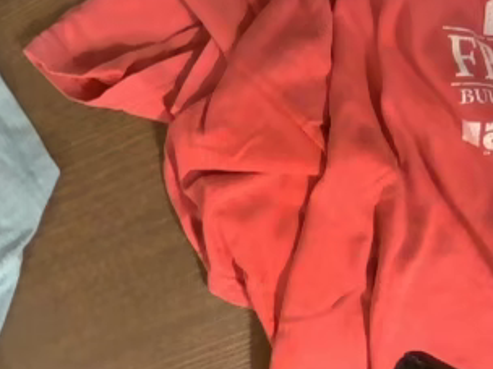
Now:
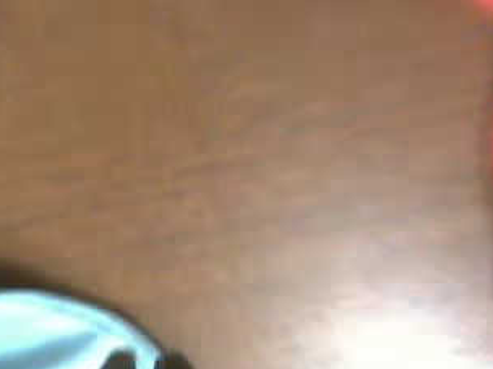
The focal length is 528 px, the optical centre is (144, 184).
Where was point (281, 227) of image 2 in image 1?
[60, 261]
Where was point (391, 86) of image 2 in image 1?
[100, 171]
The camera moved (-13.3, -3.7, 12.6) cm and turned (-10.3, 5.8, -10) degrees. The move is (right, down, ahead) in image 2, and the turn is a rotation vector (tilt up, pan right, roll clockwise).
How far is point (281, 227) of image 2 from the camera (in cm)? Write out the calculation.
In image 1: (60, 261)
Lens distortion: small
With the camera's turn undone = (60, 261) rotated by (10.3, -5.8, 10) degrees = (1, 146)
Parallax in x = 1 - 281 = -280 px
Pixels from centre = 1 - 144 = -143 px
Depth = (focal length * move right - pixels from centre * move ahead) / parallax = (528 * (-13.3) - (-143) * 12.6) / (-280) = (-7022.4 - (-1801.8)) / (-280) = -5220.6 / (-280) = 18.6 cm
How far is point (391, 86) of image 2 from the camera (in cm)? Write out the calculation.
In image 1: (100, 171)
Lens distortion: small
With the camera's turn undone = (100, 171) rotated by (10.3, -5.8, 10) degrees = (56, 62)
Parallax in x = 56 - 391 = -335 px
Pixels from centre = 56 - 144 = -88 px
Depth = (focal length * move right - pixels from centre * move ahead) / parallax = (528 * (-13.3) - (-88) * 12.6) / (-335) = (-7022.4 - (-1108.8)) / (-335) = -5913.6 / (-335) = 17.7 cm
